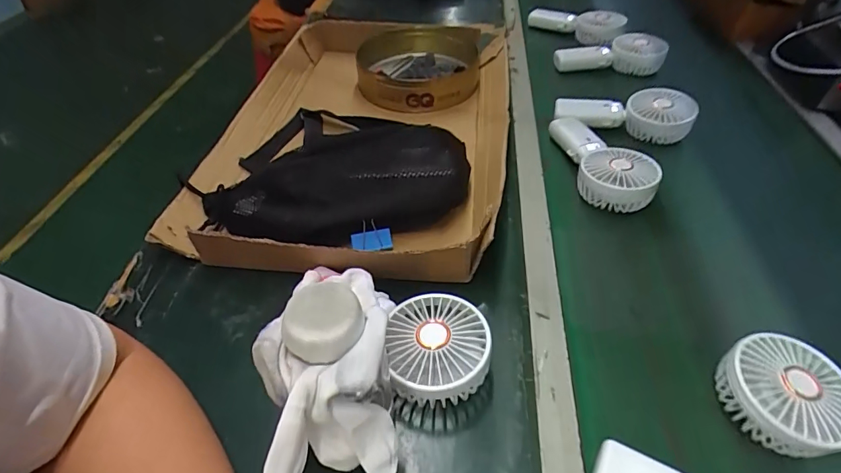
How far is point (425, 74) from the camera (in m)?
0.700
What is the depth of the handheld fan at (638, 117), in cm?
66.0
